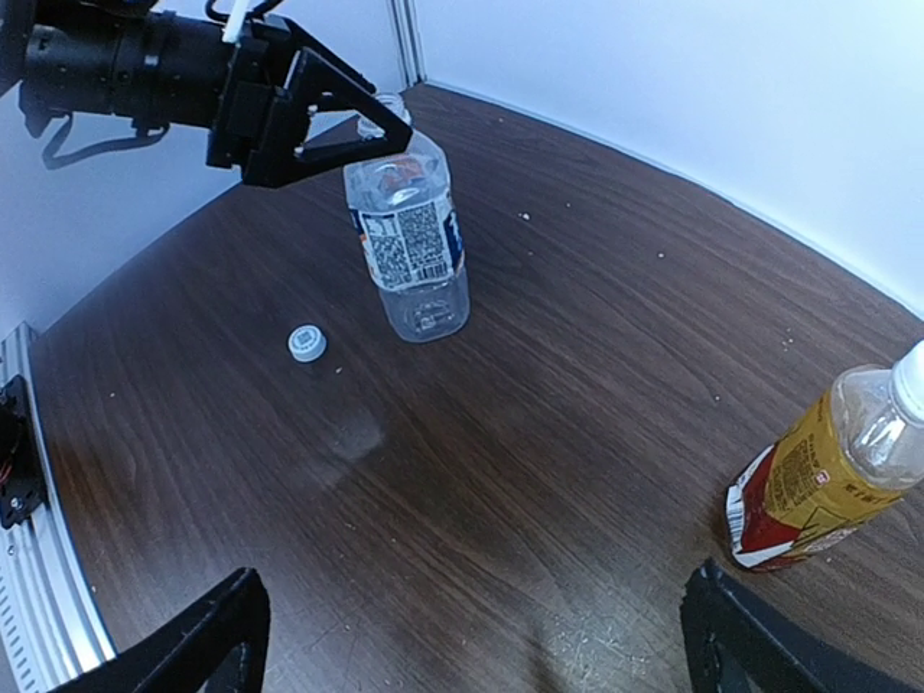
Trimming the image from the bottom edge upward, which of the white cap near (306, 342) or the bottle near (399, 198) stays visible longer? the bottle
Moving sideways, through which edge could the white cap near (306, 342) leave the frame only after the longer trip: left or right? right
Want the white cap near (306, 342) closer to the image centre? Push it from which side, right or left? left
